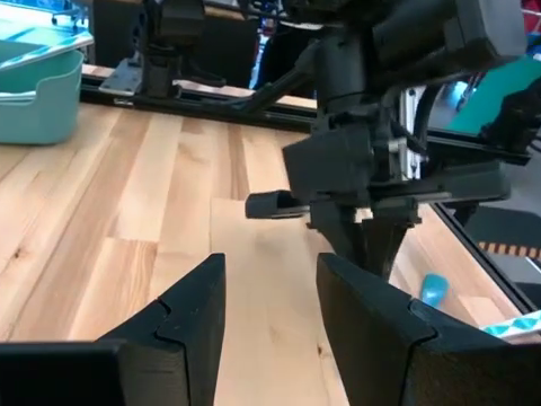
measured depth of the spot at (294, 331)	25.9 cm
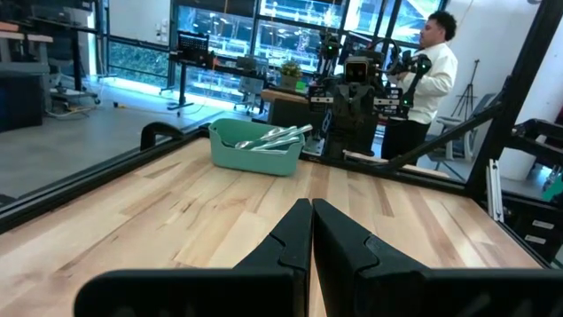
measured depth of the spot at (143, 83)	447.4 cm
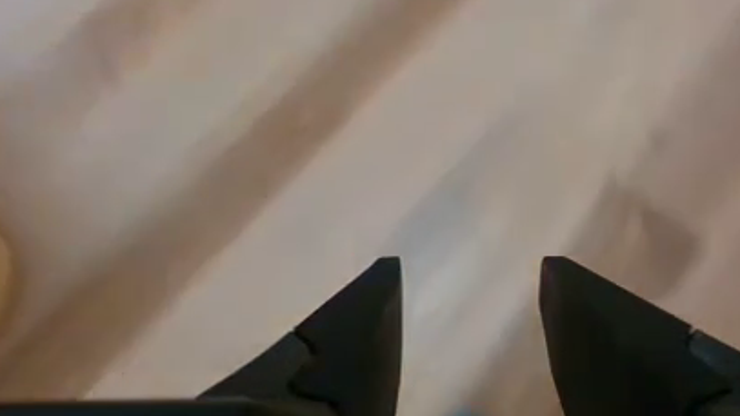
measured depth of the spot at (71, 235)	24.0 cm
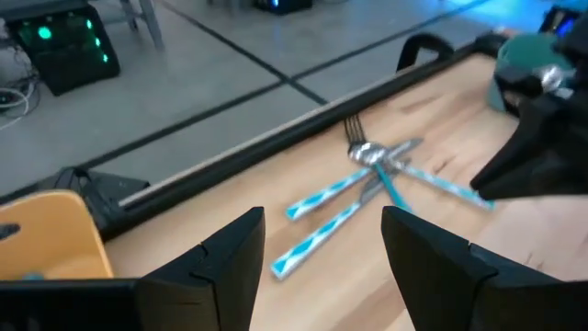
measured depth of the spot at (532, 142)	22.7 cm
